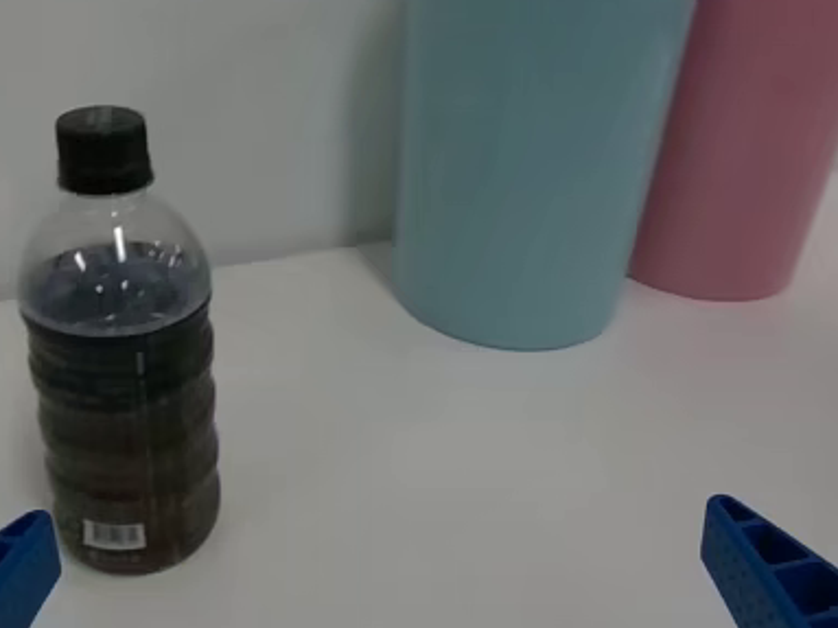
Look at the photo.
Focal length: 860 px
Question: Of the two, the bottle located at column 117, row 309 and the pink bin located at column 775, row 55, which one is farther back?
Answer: The pink bin.

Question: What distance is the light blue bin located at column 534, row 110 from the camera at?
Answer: Roughly 0.438 metres.

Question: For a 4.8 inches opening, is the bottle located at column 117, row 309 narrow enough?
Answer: Yes.

